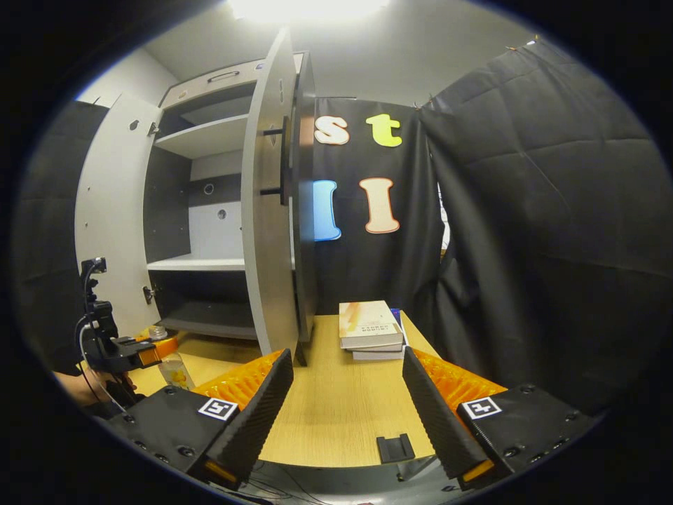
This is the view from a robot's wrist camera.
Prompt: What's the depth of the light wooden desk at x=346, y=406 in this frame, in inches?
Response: approximately 15.2in

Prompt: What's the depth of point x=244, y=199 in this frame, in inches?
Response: approximately 9.7in

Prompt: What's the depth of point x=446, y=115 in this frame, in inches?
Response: approximately 31.2in

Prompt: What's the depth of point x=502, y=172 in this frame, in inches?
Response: approximately 22.4in

